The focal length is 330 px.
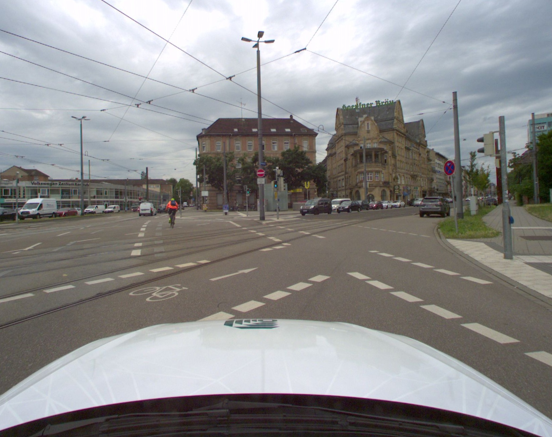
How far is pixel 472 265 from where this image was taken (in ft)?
25.8

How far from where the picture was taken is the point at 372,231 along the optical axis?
15.5 metres

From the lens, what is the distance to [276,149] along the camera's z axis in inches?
2697

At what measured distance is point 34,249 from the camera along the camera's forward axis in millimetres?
10536

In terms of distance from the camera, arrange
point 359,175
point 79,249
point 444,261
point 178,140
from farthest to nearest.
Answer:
point 359,175, point 178,140, point 79,249, point 444,261

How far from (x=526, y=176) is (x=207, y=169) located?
169 feet

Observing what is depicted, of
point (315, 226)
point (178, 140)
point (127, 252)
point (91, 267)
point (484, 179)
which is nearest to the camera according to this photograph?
point (91, 267)

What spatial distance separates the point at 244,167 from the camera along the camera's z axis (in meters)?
56.8

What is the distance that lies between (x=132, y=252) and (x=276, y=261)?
441 centimetres

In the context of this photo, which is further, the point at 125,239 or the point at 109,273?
the point at 125,239

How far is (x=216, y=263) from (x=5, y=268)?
5.04 metres

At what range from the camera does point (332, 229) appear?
16048mm

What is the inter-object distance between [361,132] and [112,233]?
2746 inches

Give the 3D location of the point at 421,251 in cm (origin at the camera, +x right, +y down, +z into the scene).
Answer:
(405, 88, 974)

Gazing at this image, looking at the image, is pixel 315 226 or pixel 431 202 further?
pixel 431 202

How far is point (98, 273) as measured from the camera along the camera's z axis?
6414mm

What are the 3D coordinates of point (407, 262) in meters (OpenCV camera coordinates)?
(3.00, 0.98, 7.98)

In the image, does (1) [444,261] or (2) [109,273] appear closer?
(2) [109,273]

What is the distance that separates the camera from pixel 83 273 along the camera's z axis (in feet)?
21.4

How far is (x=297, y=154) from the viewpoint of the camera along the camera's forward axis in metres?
59.0

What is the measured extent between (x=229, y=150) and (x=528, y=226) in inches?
2227

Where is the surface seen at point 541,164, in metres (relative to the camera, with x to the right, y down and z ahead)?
(37.49, -7.72, 49.79)

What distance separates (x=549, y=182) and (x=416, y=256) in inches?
2069
